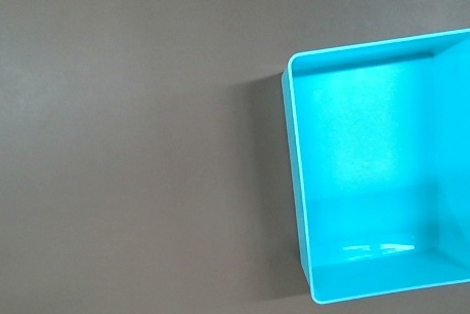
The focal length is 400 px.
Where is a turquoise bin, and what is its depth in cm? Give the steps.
Position in the image: (300, 197)
Opposite edges: (383, 41), (409, 289)
Apparent size = √((409 − 383)² + (289 − 41)²) = 249 px
Real size ≈ 32.4 cm
Distance from the camera = focal length × real size / apparent size = 400 × 32.4 / 249 = 52.0 cm
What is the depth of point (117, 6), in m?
0.541
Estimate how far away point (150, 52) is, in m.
0.554
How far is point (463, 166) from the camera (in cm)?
54.8
